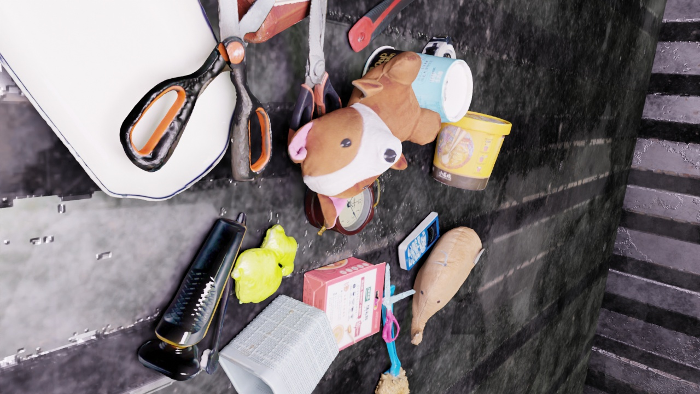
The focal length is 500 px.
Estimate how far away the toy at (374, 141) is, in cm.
57.1
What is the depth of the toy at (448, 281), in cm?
88.0
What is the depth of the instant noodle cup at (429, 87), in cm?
67.3
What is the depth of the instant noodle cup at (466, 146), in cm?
83.1
